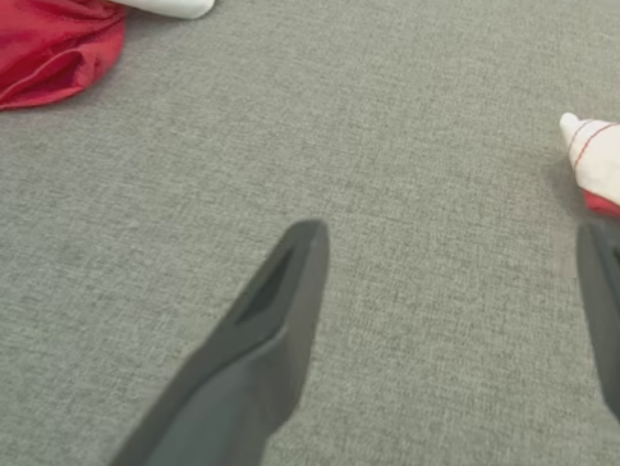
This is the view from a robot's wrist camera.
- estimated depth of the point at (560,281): 19.0 centimeters
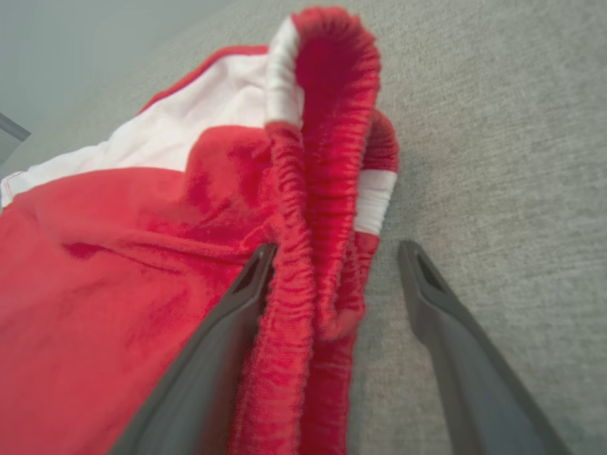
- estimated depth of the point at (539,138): 8.3 centimeters
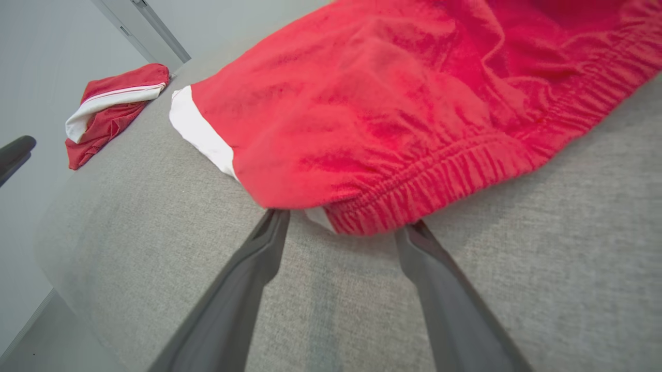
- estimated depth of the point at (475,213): 10.3 centimeters
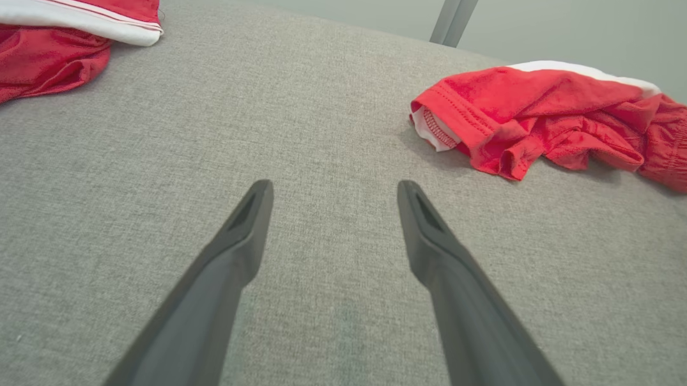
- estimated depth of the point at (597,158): 26.1 centimeters
